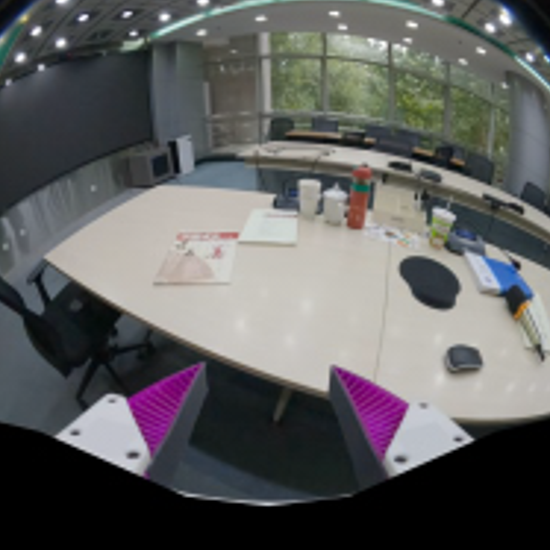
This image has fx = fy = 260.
Operator: What's the distance to the spot at pixel (327,151) from the camera position in feet?
Robot: approximately 7.2 feet
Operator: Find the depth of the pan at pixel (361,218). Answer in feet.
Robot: There isn't a pan in this view.
Operator: What's the spatial distance between the spot at pixel (336,60) and the spot at pixel (307,145) in feet?
Robot: approximately 10.9 feet
